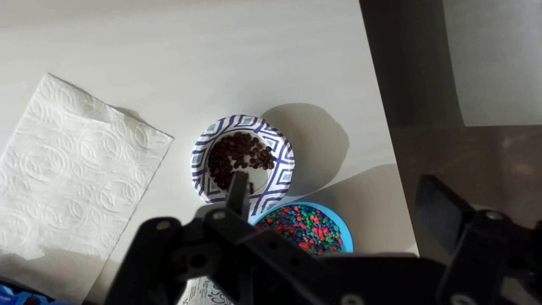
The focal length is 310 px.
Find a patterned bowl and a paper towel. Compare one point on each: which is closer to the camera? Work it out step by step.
Patterned bowl: pixel (272, 180), depth ~ 48.7 cm
Paper towel: pixel (81, 158), depth ~ 43.2 cm
Compare the depths: 43.2 < 48.7
Closer: paper towel
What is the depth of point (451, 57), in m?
0.601
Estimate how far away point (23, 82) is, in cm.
40.5
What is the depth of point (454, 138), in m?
1.508
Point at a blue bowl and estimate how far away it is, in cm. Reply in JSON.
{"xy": [337, 219], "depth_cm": 46.3}
